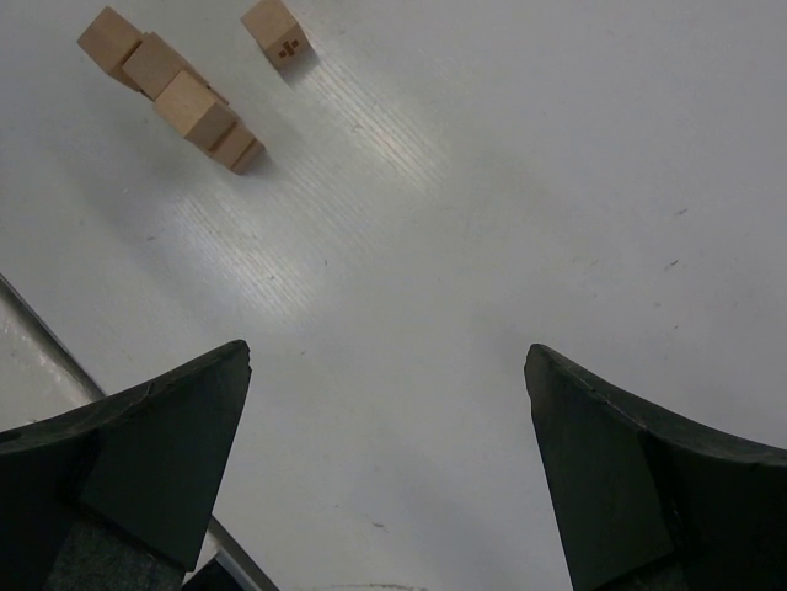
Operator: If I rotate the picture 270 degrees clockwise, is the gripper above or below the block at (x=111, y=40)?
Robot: Above
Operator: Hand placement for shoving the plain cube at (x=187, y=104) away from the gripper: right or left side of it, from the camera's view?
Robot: Right
